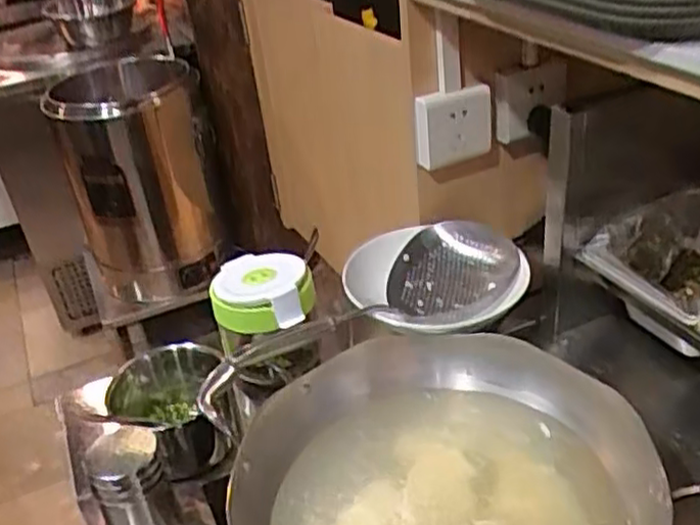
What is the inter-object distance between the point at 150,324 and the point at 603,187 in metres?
1.471

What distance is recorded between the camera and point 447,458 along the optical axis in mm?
724

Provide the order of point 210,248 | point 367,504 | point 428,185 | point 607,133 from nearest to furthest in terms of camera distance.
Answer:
point 367,504
point 607,133
point 428,185
point 210,248

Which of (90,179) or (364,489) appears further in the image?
(90,179)

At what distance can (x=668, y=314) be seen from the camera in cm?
75.5

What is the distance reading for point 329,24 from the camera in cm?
110.2

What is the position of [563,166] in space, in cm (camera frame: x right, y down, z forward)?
(24.5, -11.0, 84.3)

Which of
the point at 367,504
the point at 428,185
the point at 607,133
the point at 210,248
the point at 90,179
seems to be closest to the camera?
the point at 367,504

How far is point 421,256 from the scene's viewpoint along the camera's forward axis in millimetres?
952

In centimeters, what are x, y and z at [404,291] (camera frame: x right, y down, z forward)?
(6.8, 3.7, 92.8)

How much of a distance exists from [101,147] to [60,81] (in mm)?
292

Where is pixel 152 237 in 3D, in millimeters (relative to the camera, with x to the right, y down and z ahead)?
(-465, -59, 1730)

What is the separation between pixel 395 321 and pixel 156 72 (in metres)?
1.085

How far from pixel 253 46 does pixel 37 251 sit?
1.037 metres

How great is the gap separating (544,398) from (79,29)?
5.076 feet

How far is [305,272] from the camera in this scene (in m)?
0.791

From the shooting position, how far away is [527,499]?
2.211 feet

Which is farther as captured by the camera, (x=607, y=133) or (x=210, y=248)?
(x=210, y=248)

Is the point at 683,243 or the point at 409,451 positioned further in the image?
the point at 683,243

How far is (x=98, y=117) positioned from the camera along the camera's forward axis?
1591mm

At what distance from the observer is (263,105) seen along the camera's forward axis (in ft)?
5.382

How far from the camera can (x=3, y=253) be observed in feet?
8.742

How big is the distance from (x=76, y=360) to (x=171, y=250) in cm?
65.0
